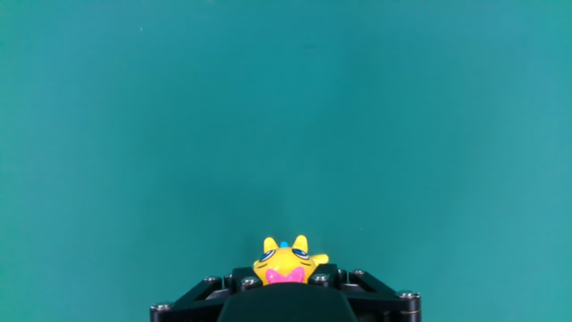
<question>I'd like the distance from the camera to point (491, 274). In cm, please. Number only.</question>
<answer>30.5</answer>
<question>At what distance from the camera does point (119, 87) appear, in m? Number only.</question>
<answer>0.327</answer>
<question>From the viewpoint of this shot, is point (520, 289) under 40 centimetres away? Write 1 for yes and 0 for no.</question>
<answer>1</answer>
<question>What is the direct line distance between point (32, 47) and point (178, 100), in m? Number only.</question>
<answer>0.130</answer>
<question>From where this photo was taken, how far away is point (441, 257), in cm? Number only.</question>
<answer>30.7</answer>
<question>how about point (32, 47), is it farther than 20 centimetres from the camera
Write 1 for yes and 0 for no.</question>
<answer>1</answer>
